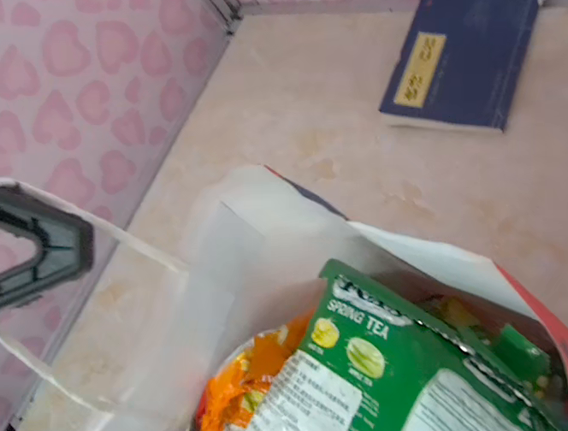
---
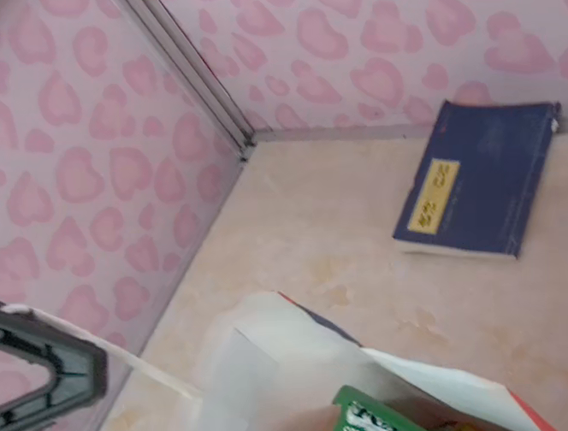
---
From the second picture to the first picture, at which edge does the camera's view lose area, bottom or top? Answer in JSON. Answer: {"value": "top"}
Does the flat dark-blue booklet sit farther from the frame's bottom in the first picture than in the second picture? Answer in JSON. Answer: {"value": "yes"}
